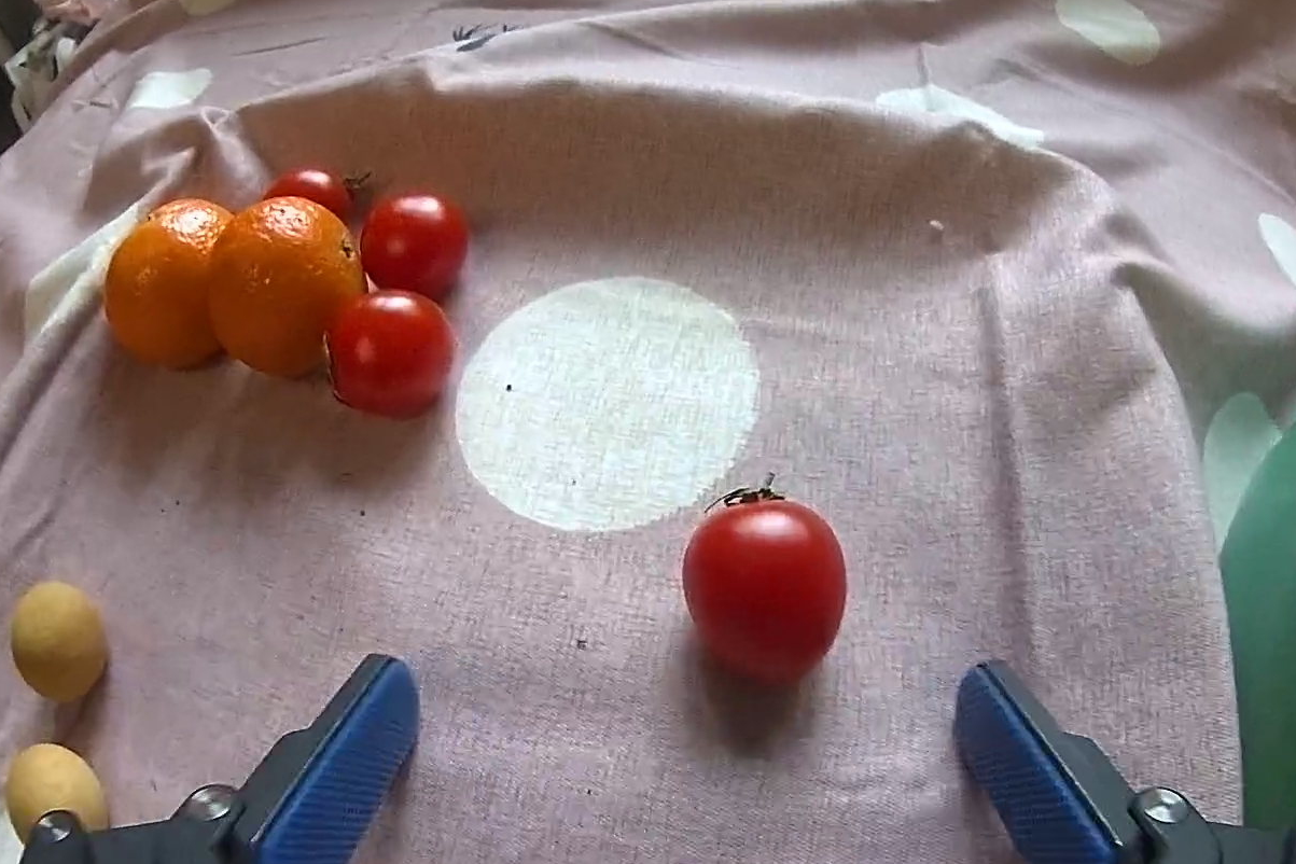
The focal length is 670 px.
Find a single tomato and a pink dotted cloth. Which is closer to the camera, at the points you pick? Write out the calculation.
Single tomato: pixel (764, 590), depth ≈ 10.0 cm
Pink dotted cloth: pixel (913, 256), depth ≈ 15.8 cm
Depths: 10.0 < 15.8
Closer to the camera: single tomato
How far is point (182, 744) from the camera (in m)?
0.097
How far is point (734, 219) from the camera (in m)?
0.163
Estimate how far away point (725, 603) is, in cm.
10.2
